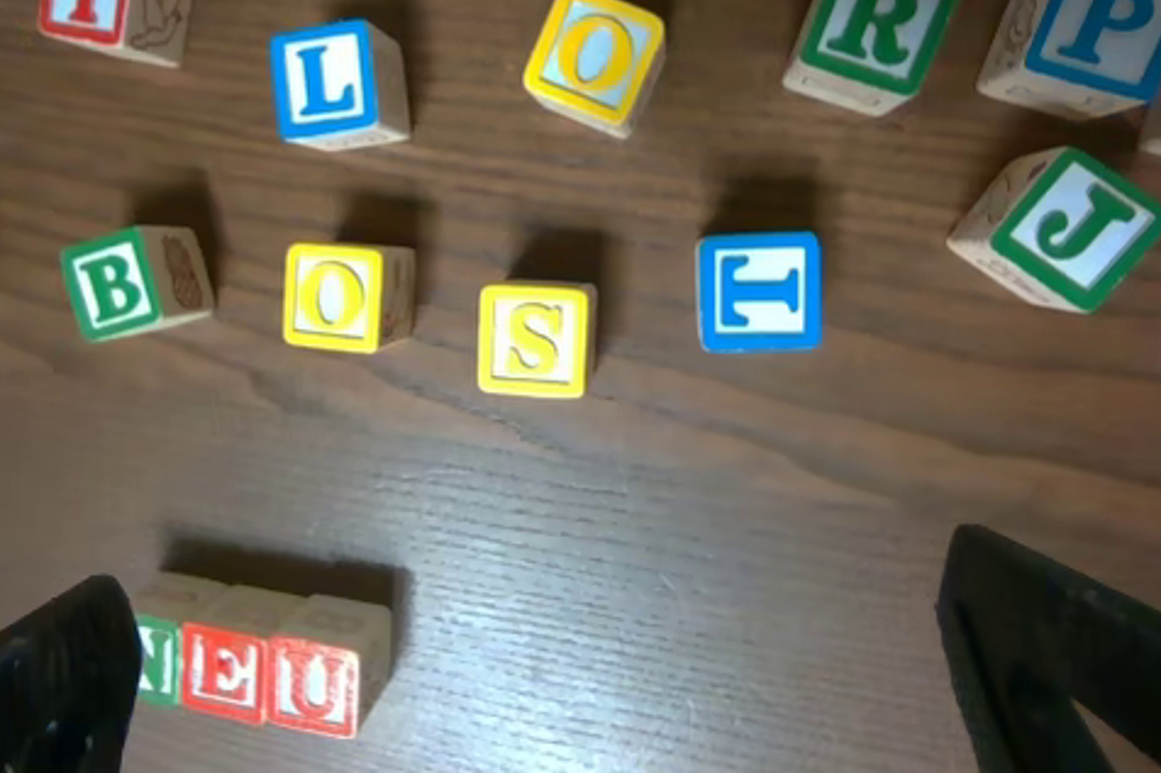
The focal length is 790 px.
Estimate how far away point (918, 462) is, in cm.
23.1
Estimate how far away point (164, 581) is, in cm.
27.7
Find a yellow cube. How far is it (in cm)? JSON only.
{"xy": [537, 313], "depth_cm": 21.7}
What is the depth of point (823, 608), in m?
0.241
